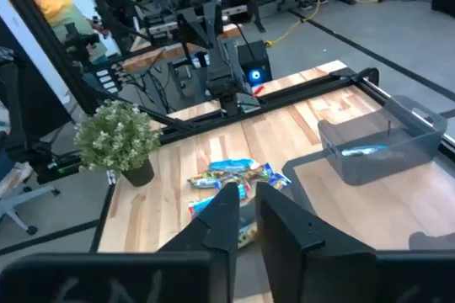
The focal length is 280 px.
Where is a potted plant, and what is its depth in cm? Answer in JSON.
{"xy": [115, 139], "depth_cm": 57.4}
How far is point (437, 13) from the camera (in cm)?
296.6
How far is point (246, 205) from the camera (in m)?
0.530
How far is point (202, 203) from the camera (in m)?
0.561
